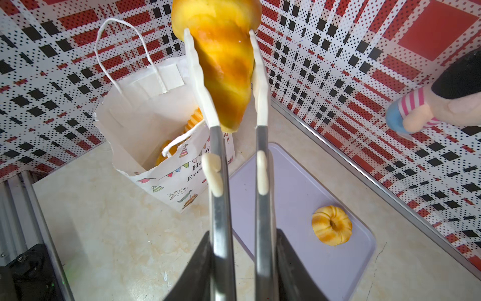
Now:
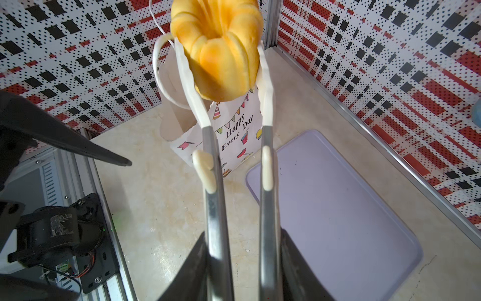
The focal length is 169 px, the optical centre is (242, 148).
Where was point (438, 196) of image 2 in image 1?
[383, 188]
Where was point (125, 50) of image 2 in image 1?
[72, 84]
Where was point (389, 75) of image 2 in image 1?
[327, 89]
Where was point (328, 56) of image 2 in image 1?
[278, 76]
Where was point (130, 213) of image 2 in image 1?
[86, 259]
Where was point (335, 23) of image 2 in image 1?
[279, 48]
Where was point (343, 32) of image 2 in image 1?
[286, 56]
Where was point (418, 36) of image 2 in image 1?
[342, 58]
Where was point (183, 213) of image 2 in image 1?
[147, 247]
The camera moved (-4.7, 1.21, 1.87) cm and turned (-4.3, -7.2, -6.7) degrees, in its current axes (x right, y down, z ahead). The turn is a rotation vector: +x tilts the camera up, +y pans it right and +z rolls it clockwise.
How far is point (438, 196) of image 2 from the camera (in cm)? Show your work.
In image 1: (383, 188)
Lens distortion: small
Without the rotation = (383, 188) rotated by (4.3, 7.2, 6.7) degrees = (414, 198)
Shift in x = 414 − 438 = -24 px
Pixels from centre = 414 − 242 = 172 px
Depth = (focal length × move right − pixels from centre × move ahead) ÷ shift = (169 × (-4.7) − 172 × 1.87) ÷ (-24) = (-794.3 − 321.64) ÷ (-24) = -1115.94 ÷ (-24) = 46.5 cm
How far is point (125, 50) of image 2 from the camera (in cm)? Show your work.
In image 1: (72, 84)
Lens distortion: small, but non-square pixels can throw off triangulation
Depth by eye ≈ 44.7 cm
